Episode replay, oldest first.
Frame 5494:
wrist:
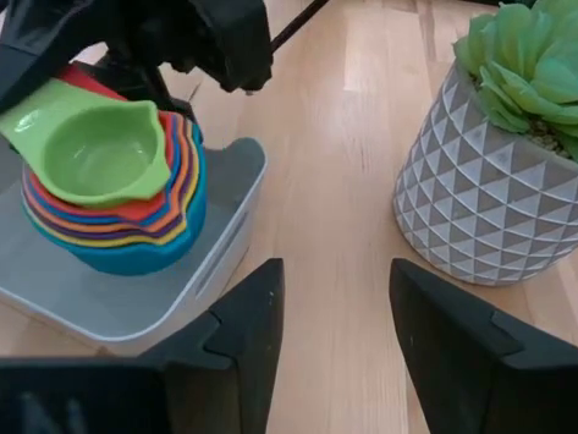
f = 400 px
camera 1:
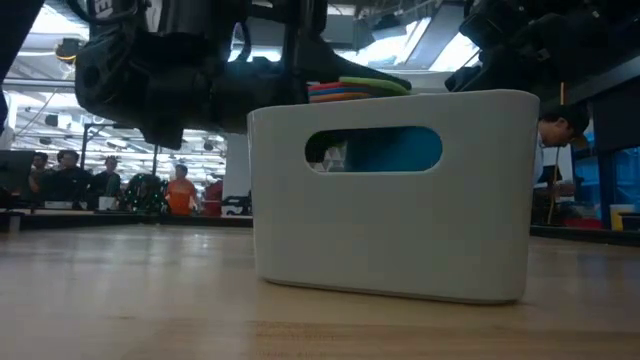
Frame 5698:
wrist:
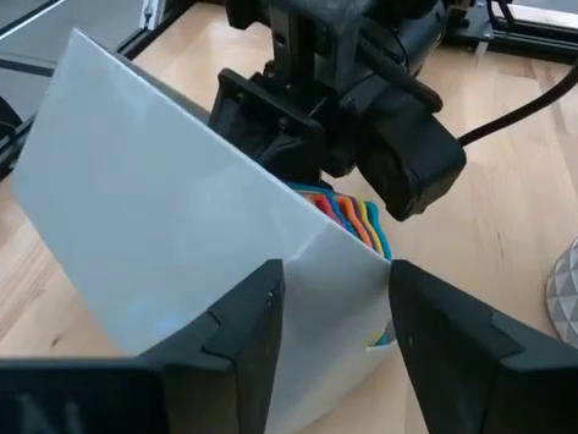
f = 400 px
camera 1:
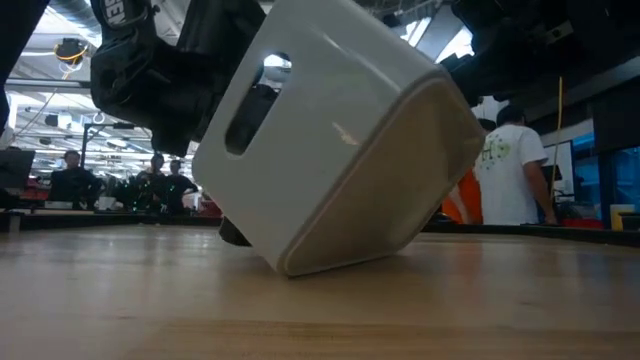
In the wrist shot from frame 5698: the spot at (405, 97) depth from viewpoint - 192 mm
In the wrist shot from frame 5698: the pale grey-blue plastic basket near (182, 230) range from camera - 135 mm
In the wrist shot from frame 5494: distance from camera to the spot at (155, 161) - 169 mm
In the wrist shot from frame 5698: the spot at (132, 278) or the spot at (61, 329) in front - The spot at (132, 278)
